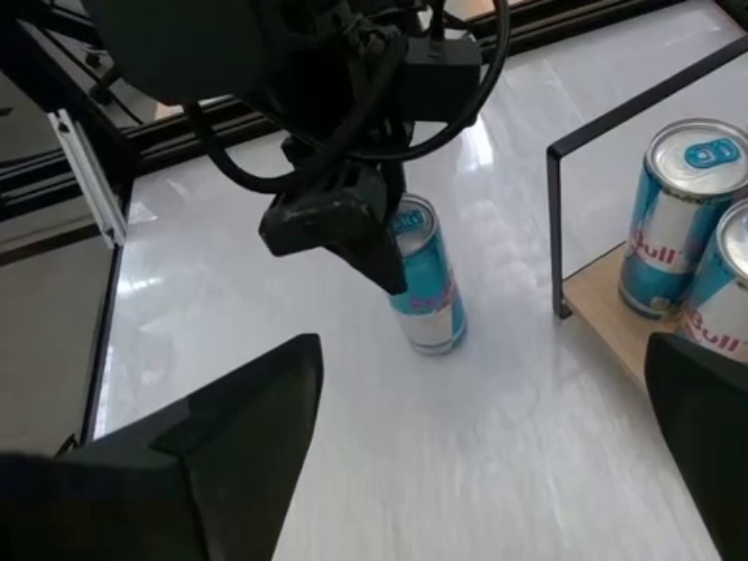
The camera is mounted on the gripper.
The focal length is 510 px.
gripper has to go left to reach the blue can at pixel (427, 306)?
yep
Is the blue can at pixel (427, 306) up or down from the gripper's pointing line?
down
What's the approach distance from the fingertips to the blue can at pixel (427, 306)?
22.6 centimetres
